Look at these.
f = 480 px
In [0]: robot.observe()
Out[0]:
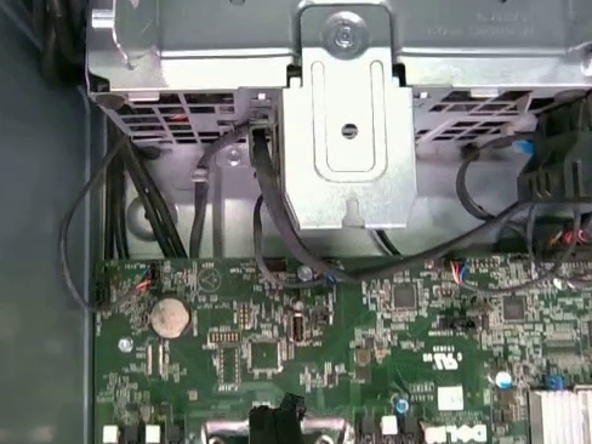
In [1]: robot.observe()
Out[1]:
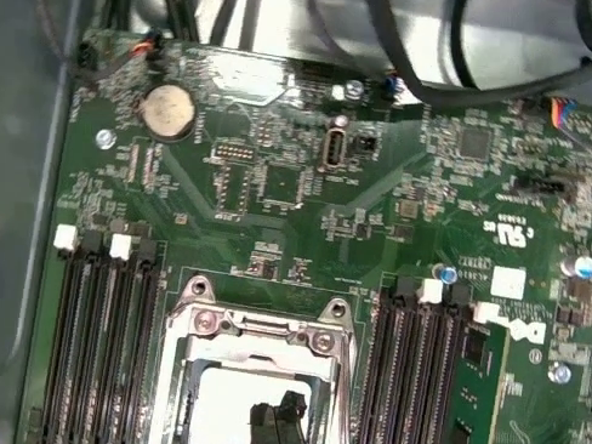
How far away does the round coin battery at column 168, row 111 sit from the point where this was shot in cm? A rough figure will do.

About 19 cm.

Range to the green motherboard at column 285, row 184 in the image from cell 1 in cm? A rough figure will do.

Somewhere near 19 cm.

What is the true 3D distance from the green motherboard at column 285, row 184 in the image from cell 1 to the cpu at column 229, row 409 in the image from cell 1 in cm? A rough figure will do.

About 9 cm apart.

